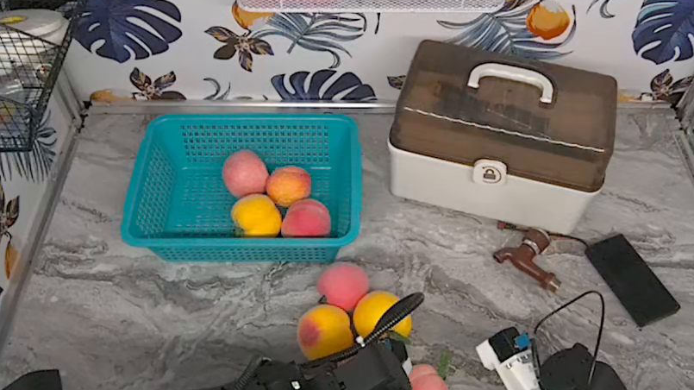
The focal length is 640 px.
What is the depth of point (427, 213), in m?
1.084
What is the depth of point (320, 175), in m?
1.123
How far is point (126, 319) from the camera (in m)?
0.965
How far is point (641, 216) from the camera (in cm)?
108.3
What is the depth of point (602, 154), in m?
0.916
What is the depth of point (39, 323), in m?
0.968
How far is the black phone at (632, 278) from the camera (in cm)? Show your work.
Physical size ~ 14.5 cm
Opposite edges: (603, 237), (661, 318)
Size in the image = sqrt((661 - 603)**2 + (318 - 237)**2) = 100 px
Depth = focal length * physical size / size in the image = 640 * 14.5 / 100 = 92.8 cm
